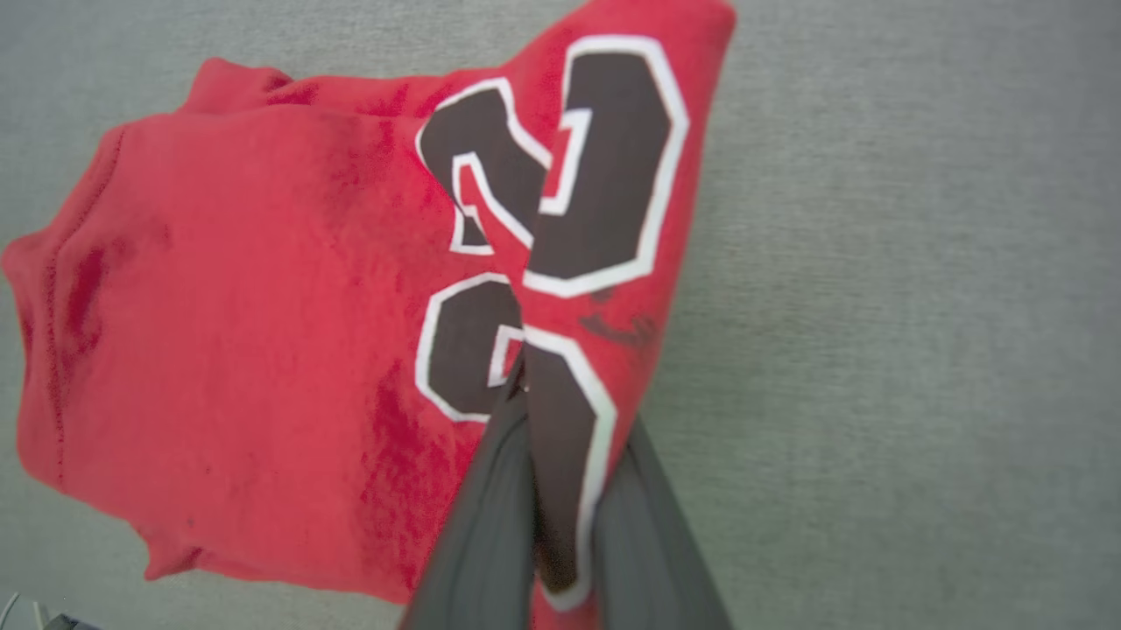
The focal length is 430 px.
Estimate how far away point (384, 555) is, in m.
0.10
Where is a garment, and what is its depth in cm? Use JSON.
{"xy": [293, 274], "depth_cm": 11.3}
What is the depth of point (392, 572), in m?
0.10
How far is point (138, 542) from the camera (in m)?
0.17
